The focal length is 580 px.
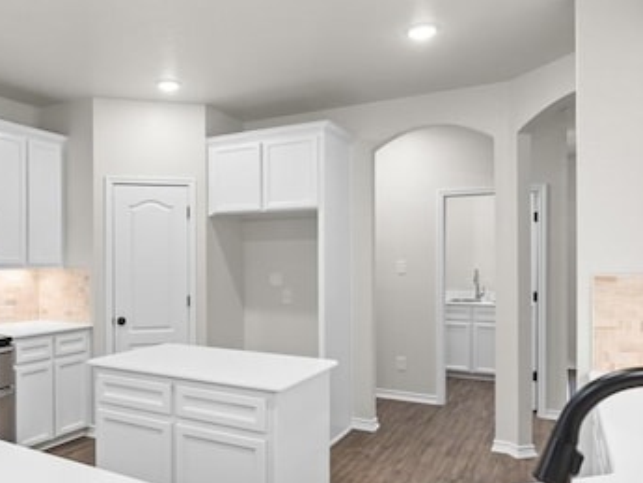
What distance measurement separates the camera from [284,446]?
95.1 inches

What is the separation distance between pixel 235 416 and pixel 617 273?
1782mm

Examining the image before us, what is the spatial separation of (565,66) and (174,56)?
2.41m

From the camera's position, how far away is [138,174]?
446 centimetres

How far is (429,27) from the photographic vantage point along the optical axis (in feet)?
10.9

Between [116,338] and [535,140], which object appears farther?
[535,140]

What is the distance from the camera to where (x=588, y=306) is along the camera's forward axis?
2765mm

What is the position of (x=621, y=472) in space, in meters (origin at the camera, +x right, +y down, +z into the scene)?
(0.72, 0.57, 1.49)

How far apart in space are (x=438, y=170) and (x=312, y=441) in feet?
13.1

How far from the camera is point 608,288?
273cm

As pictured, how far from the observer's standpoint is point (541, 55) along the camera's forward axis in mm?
3845

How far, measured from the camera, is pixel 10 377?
3.63 metres

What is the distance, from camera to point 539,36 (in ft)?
11.6

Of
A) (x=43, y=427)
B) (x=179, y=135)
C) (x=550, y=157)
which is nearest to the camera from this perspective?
(x=43, y=427)

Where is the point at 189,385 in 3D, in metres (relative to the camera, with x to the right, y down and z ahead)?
(-0.61, 0.66, 2.54)

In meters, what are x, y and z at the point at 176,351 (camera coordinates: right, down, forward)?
(-0.82, 0.61, 3.10)

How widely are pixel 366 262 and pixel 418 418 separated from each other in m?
1.54

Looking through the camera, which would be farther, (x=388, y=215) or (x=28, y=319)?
(x=388, y=215)

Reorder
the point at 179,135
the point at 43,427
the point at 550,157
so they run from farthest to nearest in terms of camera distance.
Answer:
the point at 550,157
the point at 179,135
the point at 43,427

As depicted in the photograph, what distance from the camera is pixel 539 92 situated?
4.05 meters

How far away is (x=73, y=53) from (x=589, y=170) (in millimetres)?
2926

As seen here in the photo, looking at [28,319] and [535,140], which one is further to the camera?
[535,140]

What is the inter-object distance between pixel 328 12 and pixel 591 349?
207 cm
